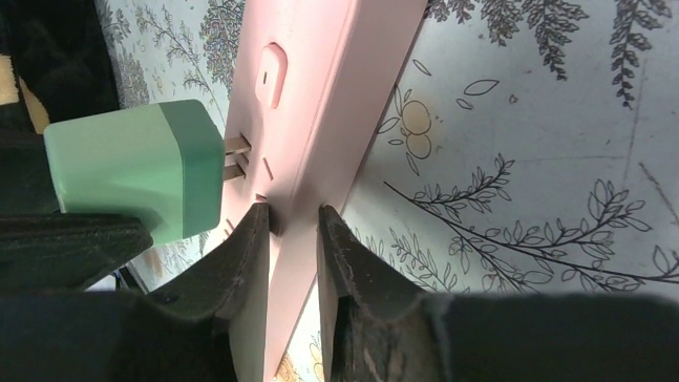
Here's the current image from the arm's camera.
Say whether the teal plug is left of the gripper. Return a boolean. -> true
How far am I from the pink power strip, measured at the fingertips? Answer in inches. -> 2.9 inches
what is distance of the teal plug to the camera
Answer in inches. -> 4.7 inches
